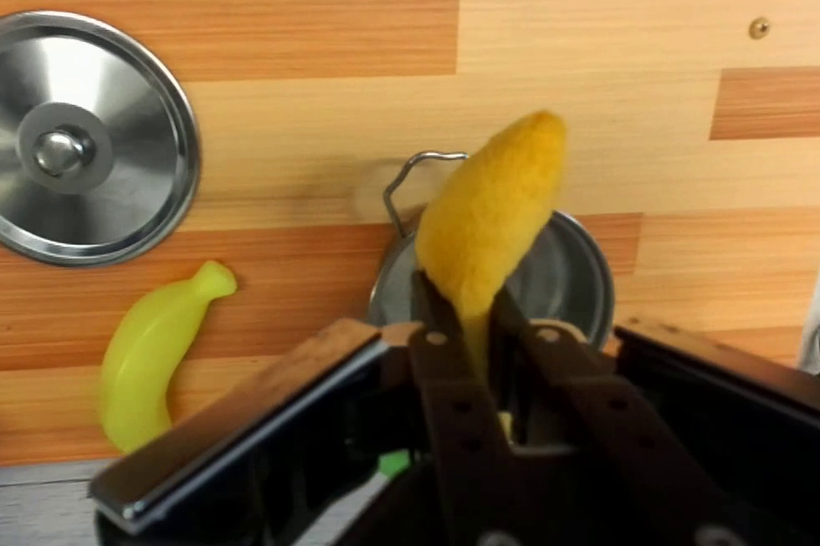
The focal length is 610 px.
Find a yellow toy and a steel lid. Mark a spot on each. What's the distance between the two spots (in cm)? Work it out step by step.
Yellow toy: at (154, 335), depth ≈ 24.9 cm
Steel lid: at (64, 126), depth ≈ 23.7 cm
Difference in the image plane ≈ 8.8 cm
Depth difference = 24.9 − 23.7 = 1.2 cm
Straight-line distance = √(difference in the image plane² + depth difference²) = √(8.8² + 1.2²) = 8.9 cm
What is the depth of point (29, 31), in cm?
22.5
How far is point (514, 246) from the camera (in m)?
0.14
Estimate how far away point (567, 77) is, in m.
0.25
